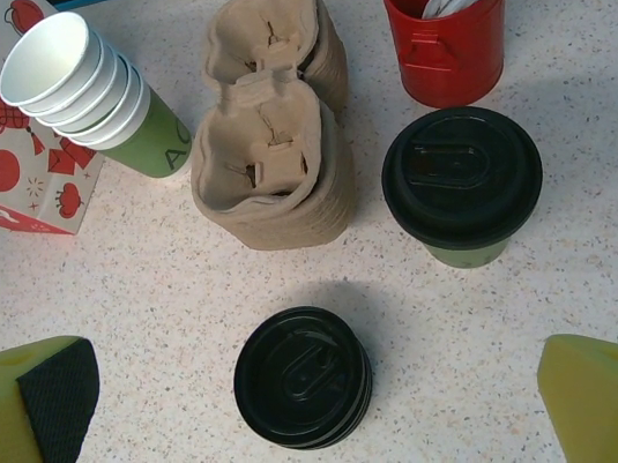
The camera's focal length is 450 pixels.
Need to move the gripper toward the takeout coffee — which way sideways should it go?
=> right
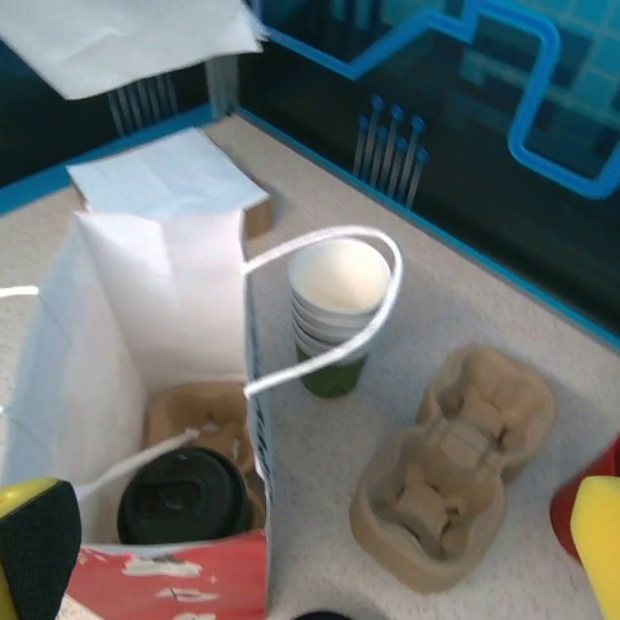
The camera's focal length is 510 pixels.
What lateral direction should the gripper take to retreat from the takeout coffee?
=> right
